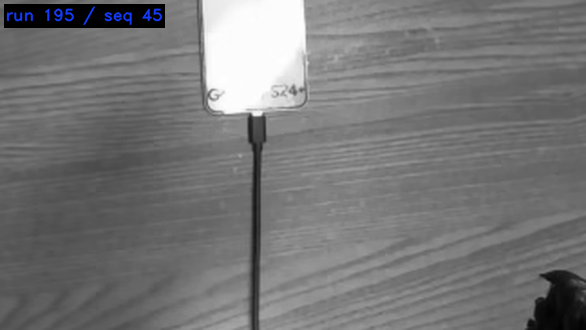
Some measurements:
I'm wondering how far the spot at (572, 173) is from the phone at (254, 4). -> ~27.4 centimetres
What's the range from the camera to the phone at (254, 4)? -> ~41.7 centimetres
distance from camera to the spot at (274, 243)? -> ~44.5 centimetres
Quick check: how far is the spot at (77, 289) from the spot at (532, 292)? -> ~34.3 centimetres
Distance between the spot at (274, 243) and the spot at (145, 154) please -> ~11.5 centimetres
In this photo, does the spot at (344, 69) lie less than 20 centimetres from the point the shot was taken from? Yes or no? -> no
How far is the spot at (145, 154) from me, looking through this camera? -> ~42.2 centimetres
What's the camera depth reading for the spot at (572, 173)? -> ~47.9 centimetres
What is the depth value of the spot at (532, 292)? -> ~48.3 centimetres
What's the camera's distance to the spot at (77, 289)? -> ~42.4 centimetres
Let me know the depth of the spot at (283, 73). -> ~42.6 centimetres
